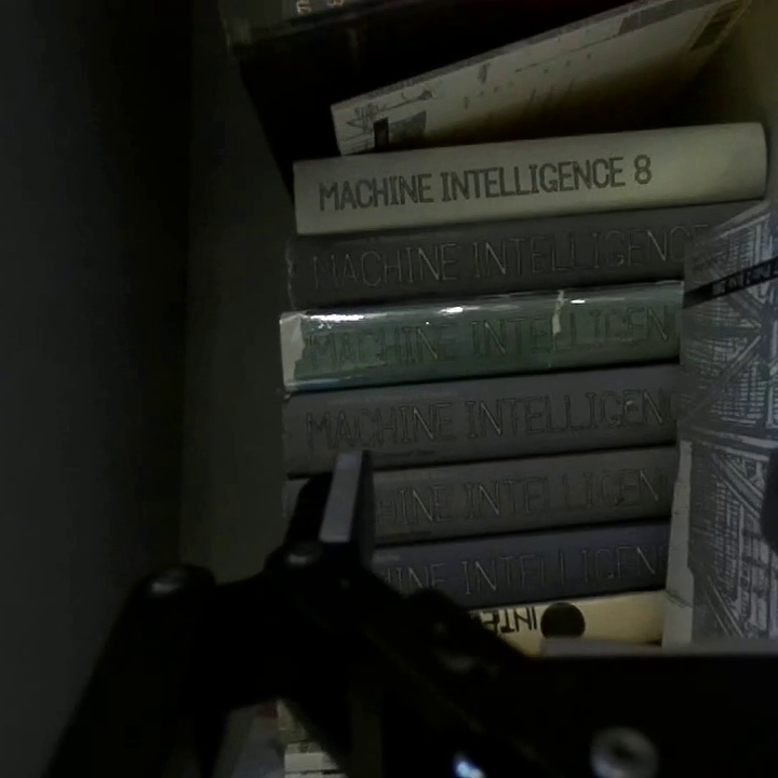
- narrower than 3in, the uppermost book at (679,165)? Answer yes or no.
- Yes
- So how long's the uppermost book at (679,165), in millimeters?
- 250mm
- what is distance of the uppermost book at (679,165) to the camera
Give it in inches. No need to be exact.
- 15in
